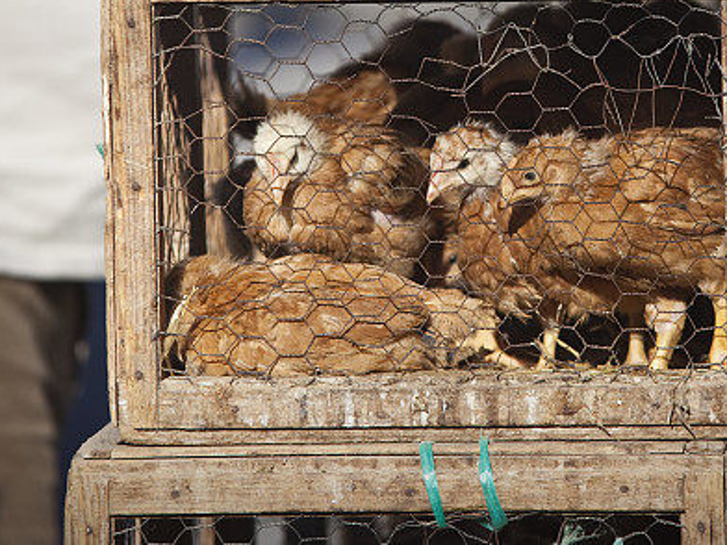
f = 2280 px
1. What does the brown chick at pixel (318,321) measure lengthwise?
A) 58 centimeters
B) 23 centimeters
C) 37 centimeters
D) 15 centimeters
B) 23 centimeters
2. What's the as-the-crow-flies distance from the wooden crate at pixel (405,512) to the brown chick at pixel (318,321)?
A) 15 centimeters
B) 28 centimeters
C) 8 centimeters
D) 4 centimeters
A) 15 centimeters
